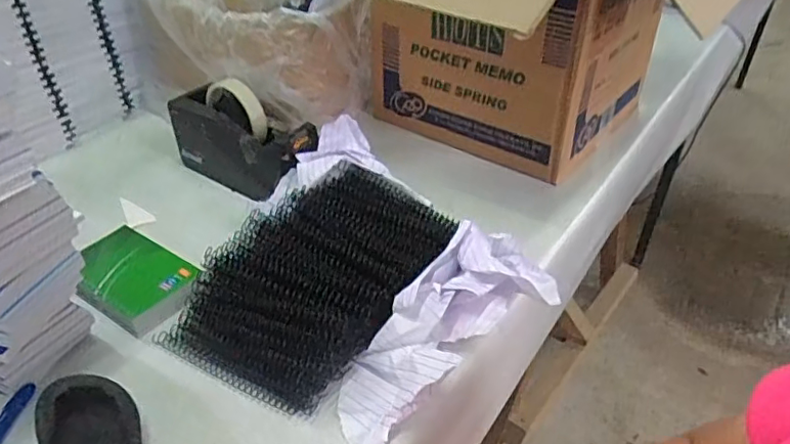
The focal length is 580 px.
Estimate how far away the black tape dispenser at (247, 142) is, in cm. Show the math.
Endpoints: (169, 101), (288, 171)
Physical span ≈ 16.7 cm
Span in pixels = √((288 − 169)² + (171 − 101)²) = 138 px
Depth = focal length × physical span / span in pixels = 580 × 16.7 / 138 = 70.2 cm
